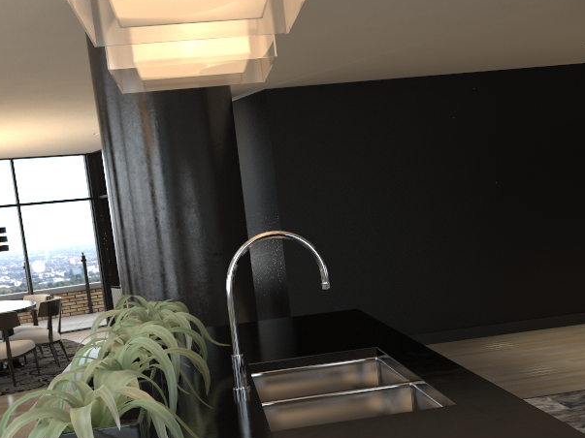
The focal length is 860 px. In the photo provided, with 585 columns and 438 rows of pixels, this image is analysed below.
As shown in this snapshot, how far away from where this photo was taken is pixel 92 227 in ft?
45.3

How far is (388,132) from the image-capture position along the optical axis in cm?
875

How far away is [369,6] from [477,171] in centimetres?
375

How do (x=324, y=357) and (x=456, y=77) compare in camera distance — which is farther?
(x=456, y=77)

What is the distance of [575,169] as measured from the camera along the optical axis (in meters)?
8.96

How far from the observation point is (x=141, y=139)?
4653 millimetres

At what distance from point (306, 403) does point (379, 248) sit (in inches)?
257

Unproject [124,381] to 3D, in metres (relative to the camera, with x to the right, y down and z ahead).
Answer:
(-0.30, 0.29, 1.51)

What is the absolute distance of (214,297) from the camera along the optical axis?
4.80 metres

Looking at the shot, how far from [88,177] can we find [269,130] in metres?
5.94

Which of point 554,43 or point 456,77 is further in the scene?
point 456,77

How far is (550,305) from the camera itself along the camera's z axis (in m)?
8.93

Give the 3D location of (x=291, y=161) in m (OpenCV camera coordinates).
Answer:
(0.00, -0.56, 8.64)

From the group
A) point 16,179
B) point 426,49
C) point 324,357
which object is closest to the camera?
point 324,357

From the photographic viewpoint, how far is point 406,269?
8766 millimetres

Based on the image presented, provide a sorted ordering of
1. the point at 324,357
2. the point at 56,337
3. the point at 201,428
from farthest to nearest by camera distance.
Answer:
the point at 56,337
the point at 324,357
the point at 201,428

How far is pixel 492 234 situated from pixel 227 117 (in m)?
4.60

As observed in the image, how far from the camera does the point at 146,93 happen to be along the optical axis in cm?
466

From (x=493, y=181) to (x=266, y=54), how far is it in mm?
6342

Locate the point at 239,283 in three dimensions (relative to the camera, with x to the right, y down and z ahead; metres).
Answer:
(-0.31, 0.37, 4.96)

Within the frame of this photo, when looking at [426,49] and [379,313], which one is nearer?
[426,49]

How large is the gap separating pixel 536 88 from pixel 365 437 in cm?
782

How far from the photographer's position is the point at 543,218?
893 cm
